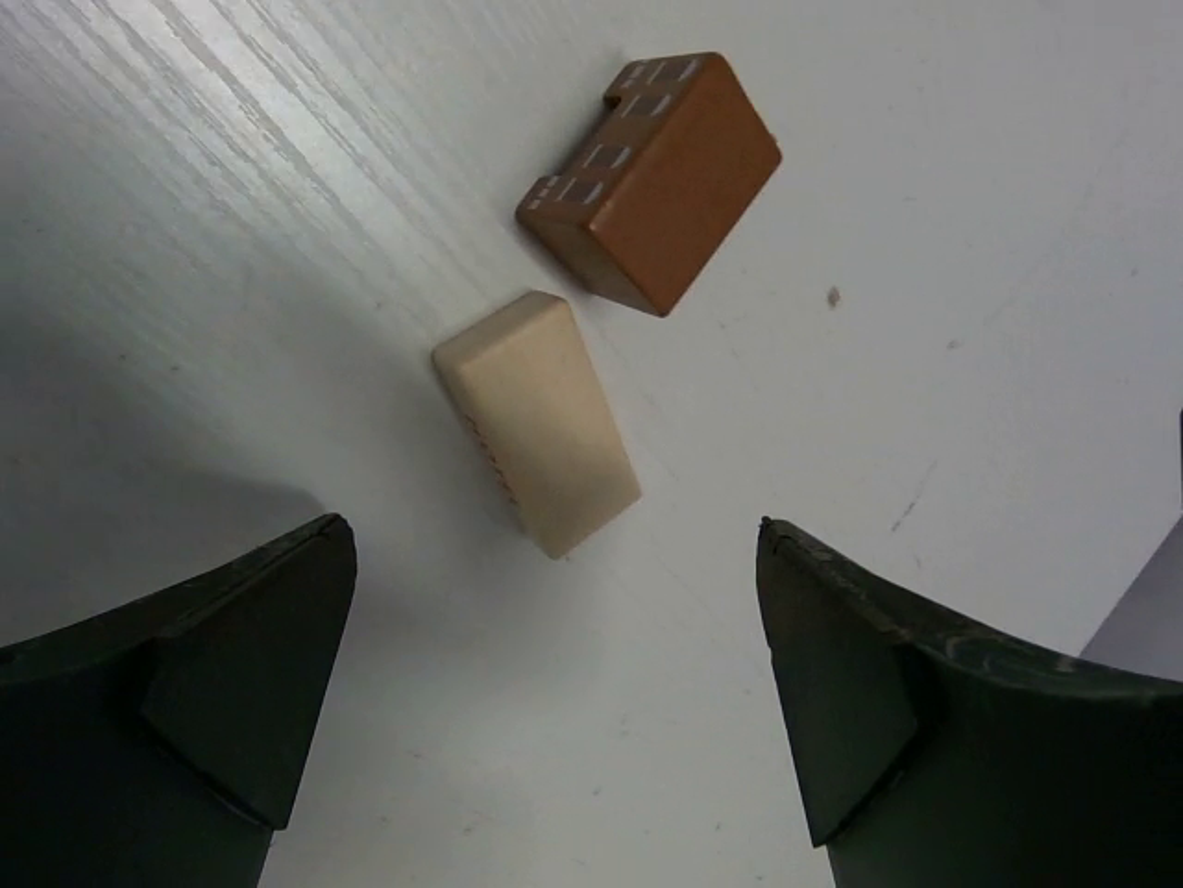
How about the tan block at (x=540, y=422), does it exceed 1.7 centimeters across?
yes

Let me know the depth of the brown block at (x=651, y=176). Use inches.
5.5 inches from the camera.

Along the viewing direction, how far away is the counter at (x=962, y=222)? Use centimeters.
Maybe 24.3 centimeters.

